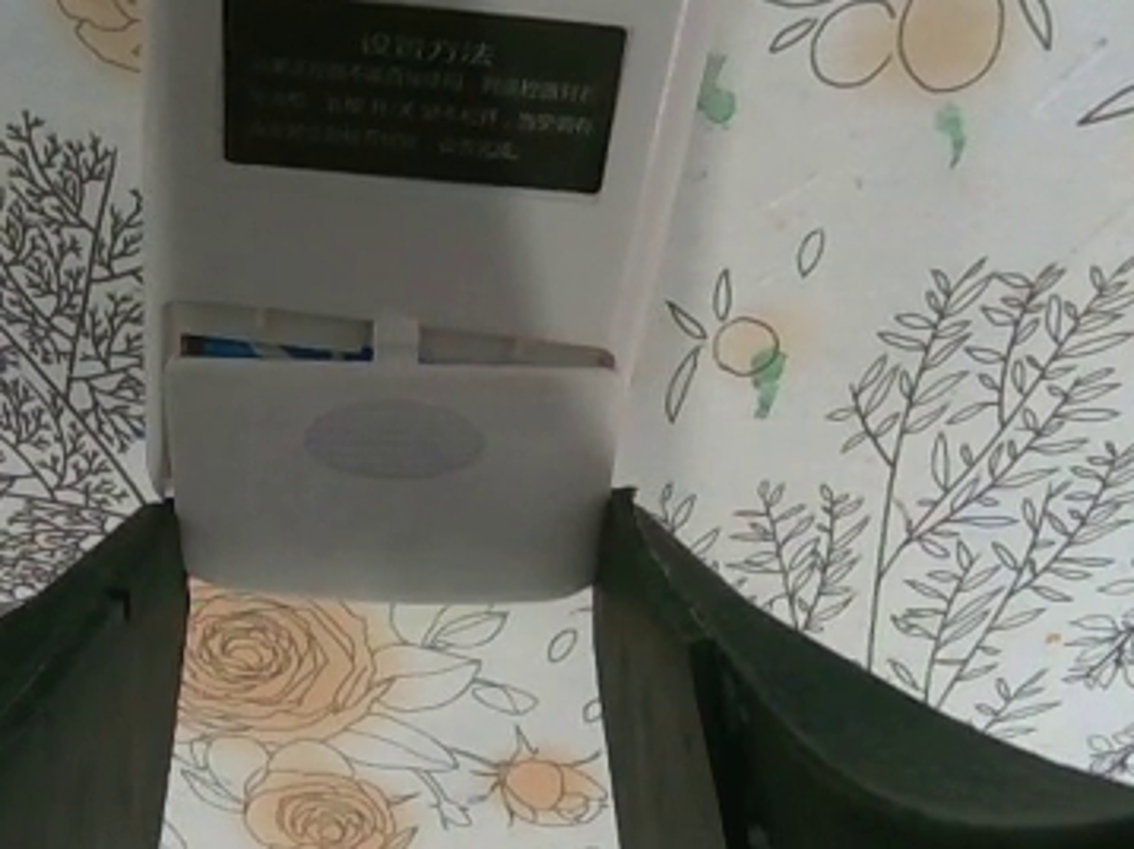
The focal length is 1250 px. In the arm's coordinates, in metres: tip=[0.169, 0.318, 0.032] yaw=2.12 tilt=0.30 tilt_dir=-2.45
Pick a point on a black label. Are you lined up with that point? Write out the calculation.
Black label: pixel (353, 87)
Spot straight below the gripper: (395, 528)
Offset right in the picture ≈ -0.003 m
Offset up in the picture ≈ 0.056 m
Picture right, in the arm's axes = (cos(yaw), sin(yaw)) = (cos(2.12), sin(2.12)) = (-0.522, 0.853)
Picture up, in the arm's axes = (-sin(yaw), cos(yaw)) = (-0.853, -0.522)
Move = offset right * picture right + offset up * picture up = -0.003 * (-0.522, 0.853) + 0.056 * (-0.853, -0.522) = (-0.046, -0.032) m
New position = tip + move = (0.169, 0.318) + (-0.046, -0.032) = (0.123, 0.286) m
Length of the move = sqrt((-0.046)^2 + (-0.032)^2) = 0.056 m
Lined up (within 0.02 m)? 0.056 >= 0.02, so no
